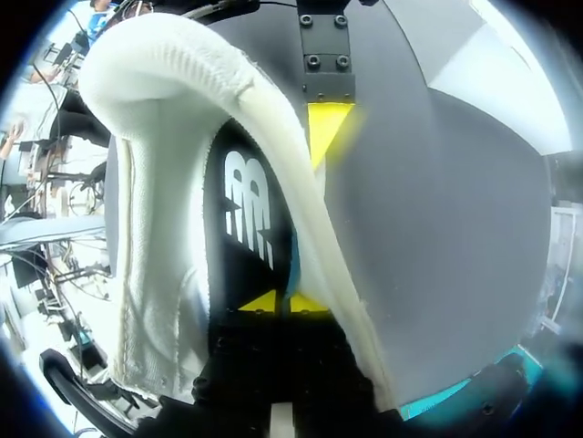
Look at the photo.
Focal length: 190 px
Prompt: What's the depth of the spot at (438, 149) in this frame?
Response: 4.2 in

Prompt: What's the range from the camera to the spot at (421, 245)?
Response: 4.5 in

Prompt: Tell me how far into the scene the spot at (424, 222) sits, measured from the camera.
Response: 4.4 in

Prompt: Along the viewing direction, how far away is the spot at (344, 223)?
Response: 4.8 in

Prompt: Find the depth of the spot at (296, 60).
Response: 4.6 in

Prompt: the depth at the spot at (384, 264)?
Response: 4.7 in

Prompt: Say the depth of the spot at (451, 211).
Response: 4.2 in

